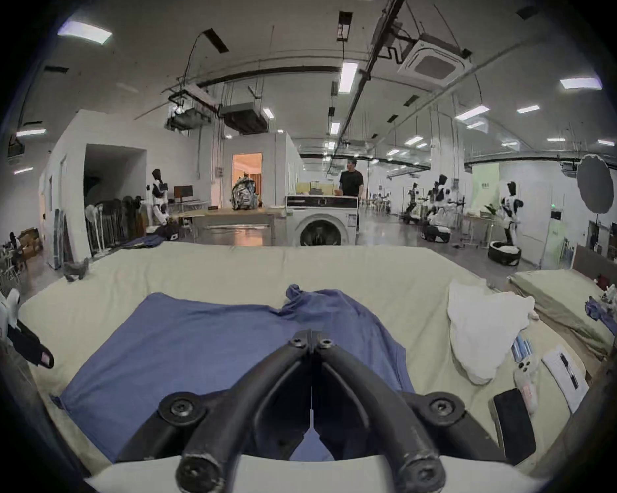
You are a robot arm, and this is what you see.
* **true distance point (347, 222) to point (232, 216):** 36 inches
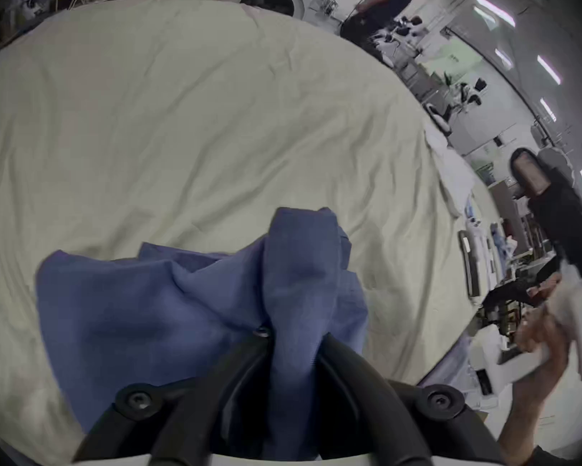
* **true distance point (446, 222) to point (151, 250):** 19 inches
